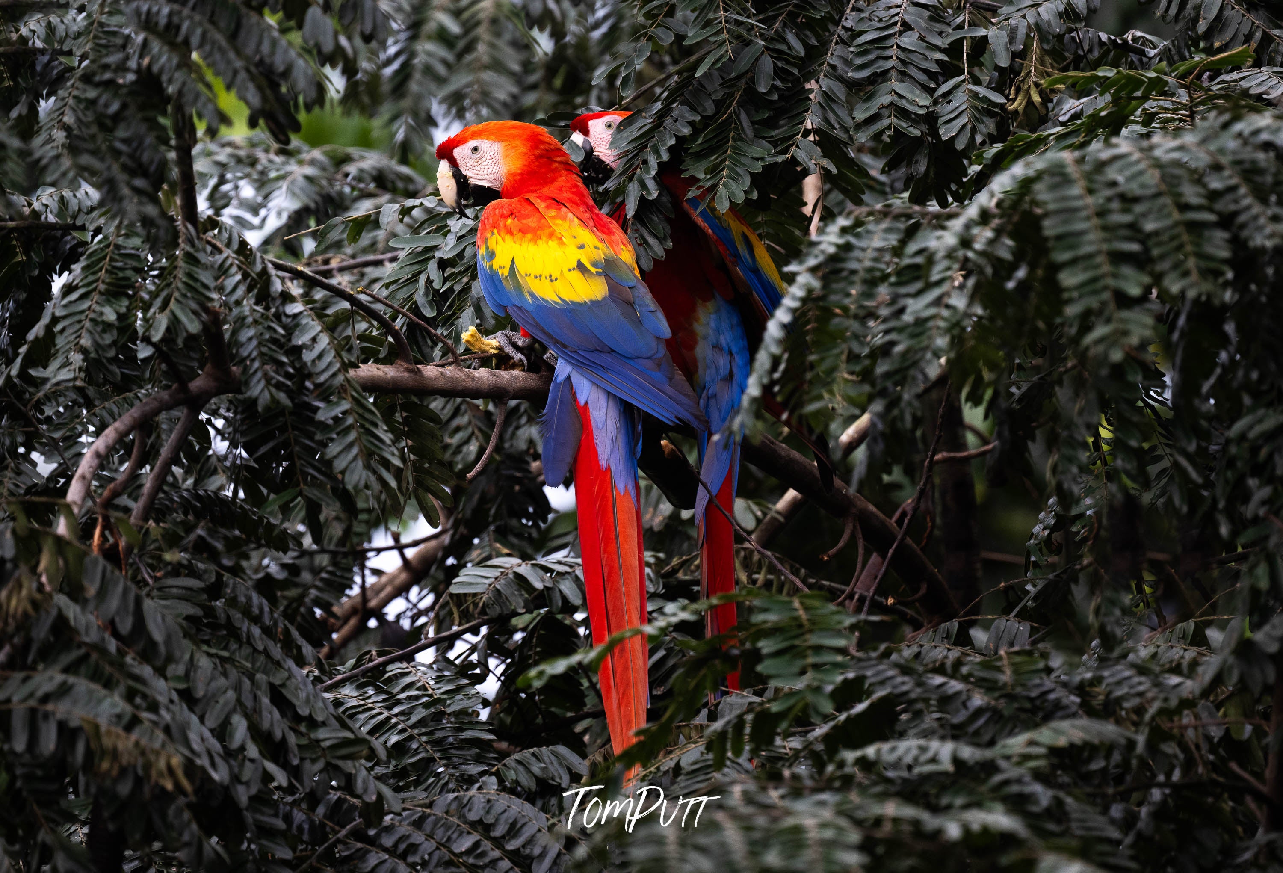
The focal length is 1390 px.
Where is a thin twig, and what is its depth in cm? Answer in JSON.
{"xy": [915, 501], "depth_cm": 166.4}
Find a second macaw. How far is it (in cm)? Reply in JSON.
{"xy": [590, 372], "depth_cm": 183.2}
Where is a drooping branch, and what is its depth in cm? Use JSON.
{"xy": [539, 389], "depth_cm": 188.2}
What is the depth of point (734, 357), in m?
1.95
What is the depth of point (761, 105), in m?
1.74
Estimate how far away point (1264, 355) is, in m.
1.17
